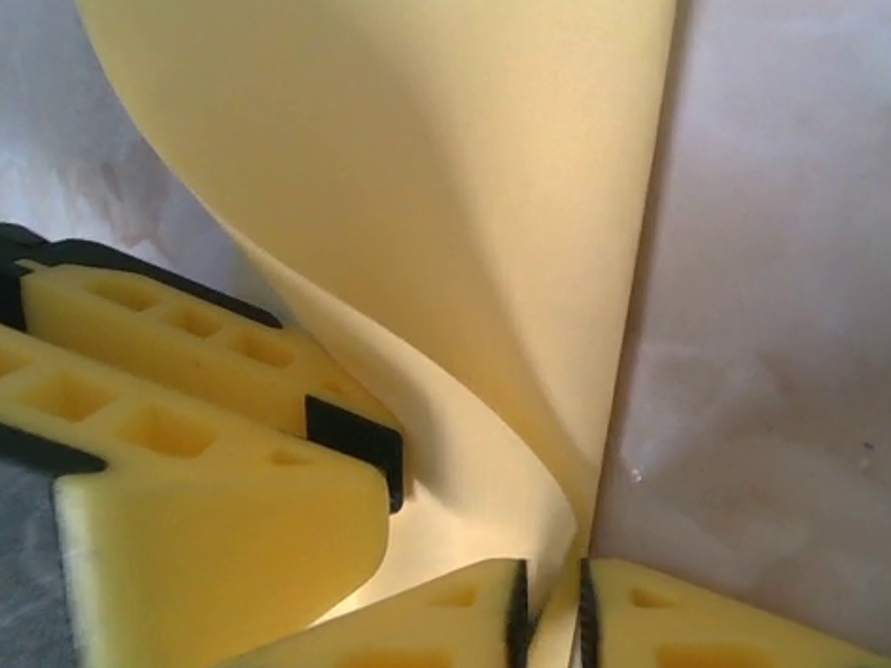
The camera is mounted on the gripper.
[request] What's the remaining forward stroke to the paper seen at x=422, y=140 in centimetres? Format: JSON
[reply] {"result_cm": 3.5}
[request] left/right distance from the fingertips to the paper
In centimetres, please. Format: JSON Positive means right.
[reply] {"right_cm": -1.8}
